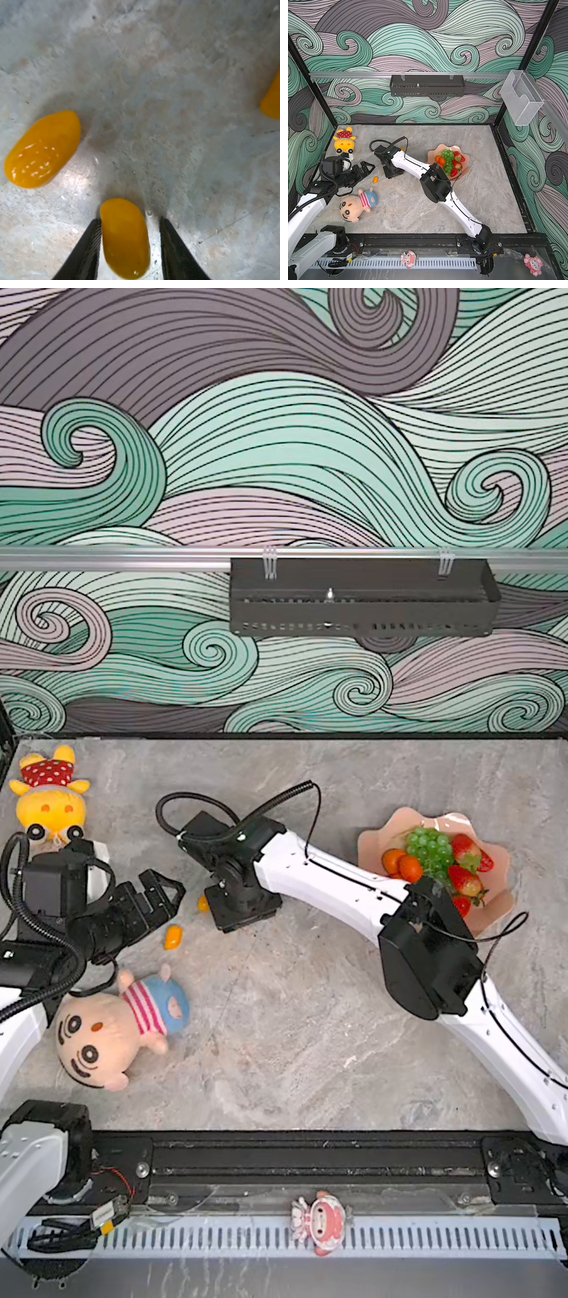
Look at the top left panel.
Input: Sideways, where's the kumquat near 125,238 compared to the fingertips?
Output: 0.1 cm to the left
